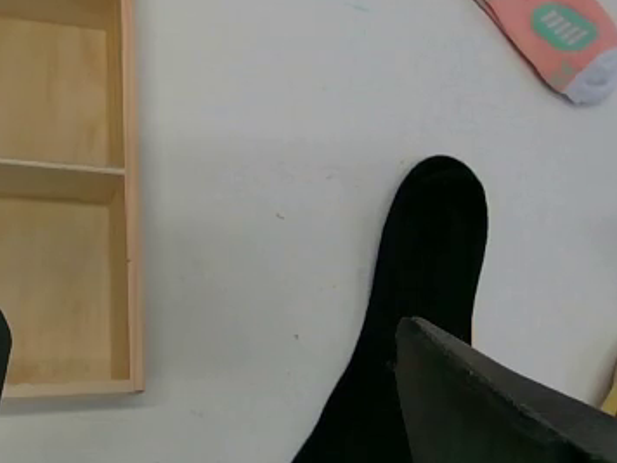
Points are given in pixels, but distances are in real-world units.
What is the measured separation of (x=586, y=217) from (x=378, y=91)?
0.642 feet

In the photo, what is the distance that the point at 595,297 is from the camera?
53.1 centimetres

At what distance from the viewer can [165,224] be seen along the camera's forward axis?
0.39 metres

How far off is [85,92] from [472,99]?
29.2 centimetres

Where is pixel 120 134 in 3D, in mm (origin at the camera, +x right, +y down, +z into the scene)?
(-101, -52, 355)

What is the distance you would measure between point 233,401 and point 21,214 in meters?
0.16

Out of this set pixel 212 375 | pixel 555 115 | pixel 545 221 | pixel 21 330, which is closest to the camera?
pixel 21 330

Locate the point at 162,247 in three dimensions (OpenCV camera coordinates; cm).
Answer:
(-8.5, 0.9, 38.8)

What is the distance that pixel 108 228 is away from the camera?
0.37 m

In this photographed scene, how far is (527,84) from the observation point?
0.56 m

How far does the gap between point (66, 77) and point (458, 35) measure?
0.31 metres

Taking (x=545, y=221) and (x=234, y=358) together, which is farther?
(x=545, y=221)

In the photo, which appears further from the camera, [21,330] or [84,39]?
[84,39]

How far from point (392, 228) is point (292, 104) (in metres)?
0.10

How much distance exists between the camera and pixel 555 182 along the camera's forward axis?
1.794 feet

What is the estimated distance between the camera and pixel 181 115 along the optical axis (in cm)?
41.7

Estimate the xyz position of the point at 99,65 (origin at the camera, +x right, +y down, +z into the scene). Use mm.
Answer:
(-125, -100, 397)

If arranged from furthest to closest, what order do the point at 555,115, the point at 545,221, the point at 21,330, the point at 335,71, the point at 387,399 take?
the point at 555,115 → the point at 545,221 → the point at 335,71 → the point at 387,399 → the point at 21,330

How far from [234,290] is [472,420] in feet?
0.99

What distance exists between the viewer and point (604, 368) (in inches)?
20.30

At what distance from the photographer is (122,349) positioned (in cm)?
33.1

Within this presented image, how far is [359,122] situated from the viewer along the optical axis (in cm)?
47.8
